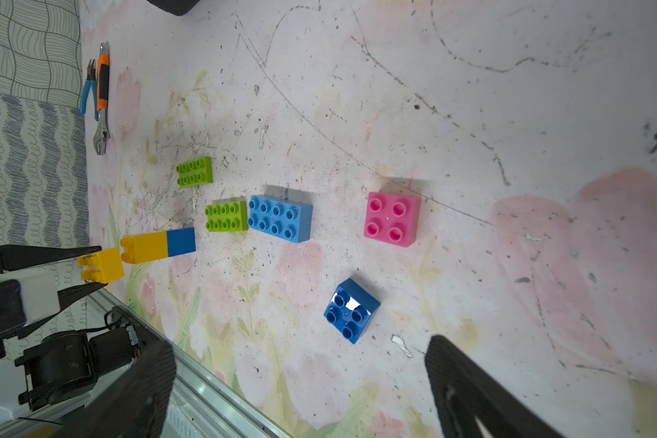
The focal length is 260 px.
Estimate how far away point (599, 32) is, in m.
0.134
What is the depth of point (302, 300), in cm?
25.9
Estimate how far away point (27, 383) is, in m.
0.371
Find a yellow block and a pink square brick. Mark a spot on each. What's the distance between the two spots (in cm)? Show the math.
Yellow block: pixel (103, 266), depth: about 27.5 cm
Pink square brick: pixel (393, 211), depth: about 17.8 cm
Gap in the image plane: about 27.4 cm
Depth gap = 27.5 - 17.8 = 9.7 cm
Distance = sqrt(gap in the image plane^2 + depth gap^2) = sqrt(27.4^2 + 9.7^2) = 29.1 cm
